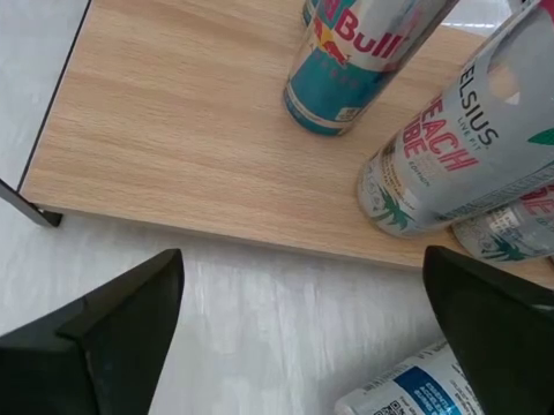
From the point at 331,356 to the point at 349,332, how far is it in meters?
0.020

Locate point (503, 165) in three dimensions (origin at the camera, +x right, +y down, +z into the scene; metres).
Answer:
(0.082, -0.015, 0.137)

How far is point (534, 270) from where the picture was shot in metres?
0.237

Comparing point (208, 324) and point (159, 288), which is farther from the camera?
point (208, 324)

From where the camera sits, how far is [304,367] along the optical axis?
233 mm

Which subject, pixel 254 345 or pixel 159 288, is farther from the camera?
pixel 254 345

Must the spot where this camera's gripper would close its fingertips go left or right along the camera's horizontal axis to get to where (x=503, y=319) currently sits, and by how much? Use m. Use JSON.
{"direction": "right", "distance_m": 0.039}

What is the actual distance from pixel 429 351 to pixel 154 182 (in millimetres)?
187

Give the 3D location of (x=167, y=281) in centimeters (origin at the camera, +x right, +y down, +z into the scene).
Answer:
(-2.7, 1.8, 9.1)

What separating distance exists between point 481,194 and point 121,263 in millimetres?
197

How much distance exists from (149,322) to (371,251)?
0.522 ft

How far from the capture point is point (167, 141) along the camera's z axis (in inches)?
8.24

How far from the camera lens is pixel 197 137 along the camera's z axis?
21.4 centimetres

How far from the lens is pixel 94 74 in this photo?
211mm

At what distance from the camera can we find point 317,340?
0.788ft

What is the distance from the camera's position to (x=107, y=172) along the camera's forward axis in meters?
0.196

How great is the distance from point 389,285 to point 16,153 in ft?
0.861

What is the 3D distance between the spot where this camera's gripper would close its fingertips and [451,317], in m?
0.040

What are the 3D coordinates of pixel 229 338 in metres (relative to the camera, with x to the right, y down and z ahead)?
(-0.029, 0.080, 0.228)

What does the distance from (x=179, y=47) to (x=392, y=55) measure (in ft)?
0.437

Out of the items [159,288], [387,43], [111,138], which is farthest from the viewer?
[111,138]

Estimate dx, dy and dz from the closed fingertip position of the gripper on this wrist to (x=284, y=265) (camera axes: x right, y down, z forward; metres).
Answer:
(-0.003, 0.021, 0.141)

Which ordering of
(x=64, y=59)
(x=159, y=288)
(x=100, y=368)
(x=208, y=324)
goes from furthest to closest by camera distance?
(x=64, y=59) → (x=208, y=324) → (x=159, y=288) → (x=100, y=368)

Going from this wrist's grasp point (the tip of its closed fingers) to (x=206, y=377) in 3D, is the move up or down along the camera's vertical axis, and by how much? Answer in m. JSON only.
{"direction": "down", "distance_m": 0.082}

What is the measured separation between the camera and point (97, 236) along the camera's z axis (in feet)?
0.746

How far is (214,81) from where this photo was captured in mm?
229

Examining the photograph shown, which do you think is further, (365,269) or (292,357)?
(365,269)
